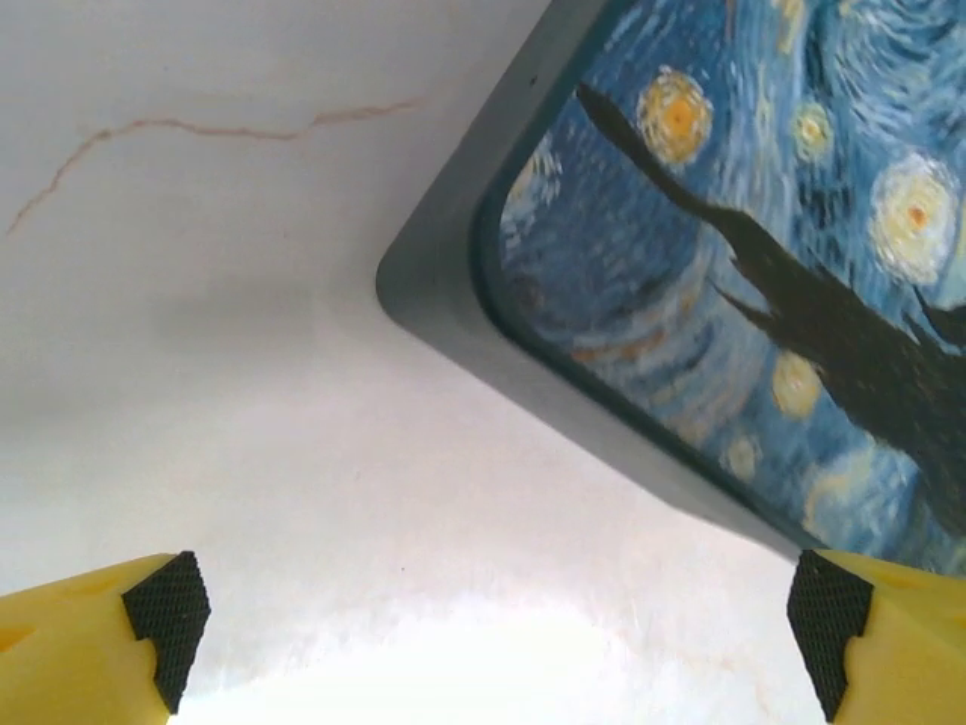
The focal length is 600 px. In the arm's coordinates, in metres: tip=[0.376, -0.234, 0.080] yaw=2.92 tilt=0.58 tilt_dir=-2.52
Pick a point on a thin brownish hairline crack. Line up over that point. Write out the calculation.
Thin brownish hairline crack: pixel (212, 132)
Spot straight below the gripper: (397, 496)
Error right in the picture ≈ -0.041 m
Error up in the picture ≈ 0.085 m
Picture right, in the arm's axes = (cos(yaw), sin(yaw)) = (cos(2.92), sin(2.92)) = (-0.976, 0.220)
Picture up, in the arm's axes = (-sin(yaw), cos(yaw)) = (-0.220, -0.976)
Move = error right * picture right + error up * picture up = -0.041 * (-0.976, 0.220) + 0.085 * (-0.220, -0.976) = (0.021, -0.092) m
New position = tip + move = (0.376, -0.234) + (0.021, -0.092) = (0.397, -0.326) m
Length of the move = sqrt(0.021^2 + (-0.092)^2) = 0.094 m
Lined up before moving (within 0.02 m)? 0.094 >= 0.02, so no
